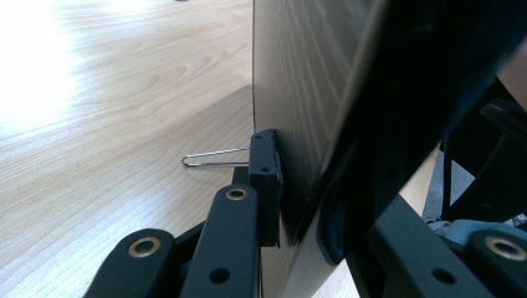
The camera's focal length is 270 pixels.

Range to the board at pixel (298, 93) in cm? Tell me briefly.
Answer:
7.3 centimeters or so.
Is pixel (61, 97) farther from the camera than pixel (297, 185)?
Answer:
Yes
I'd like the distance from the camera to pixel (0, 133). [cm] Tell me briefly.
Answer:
Looks like 22.0 centimeters.
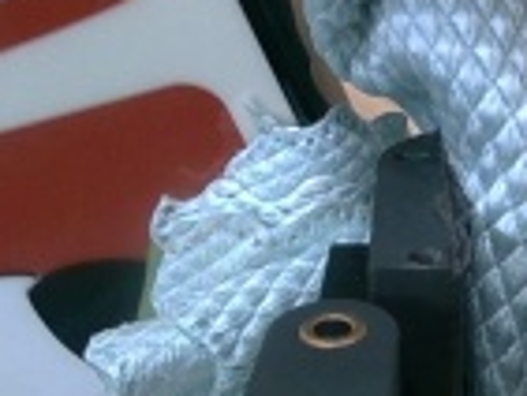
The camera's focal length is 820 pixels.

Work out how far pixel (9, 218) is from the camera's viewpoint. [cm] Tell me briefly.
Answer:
Roughly 12.9 centimeters.
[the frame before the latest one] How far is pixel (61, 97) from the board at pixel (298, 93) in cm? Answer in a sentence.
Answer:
I'd say 28.2 centimeters.
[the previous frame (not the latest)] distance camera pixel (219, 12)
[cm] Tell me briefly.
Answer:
Estimated at 48.0 centimeters.
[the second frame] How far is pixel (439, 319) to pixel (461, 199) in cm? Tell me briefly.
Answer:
Straight line: 1.6 centimeters.
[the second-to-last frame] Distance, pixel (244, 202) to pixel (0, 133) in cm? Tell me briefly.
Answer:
Roughly 25.9 centimeters.
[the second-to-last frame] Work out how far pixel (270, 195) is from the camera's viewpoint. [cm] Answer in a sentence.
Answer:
It's 8.4 centimeters away.
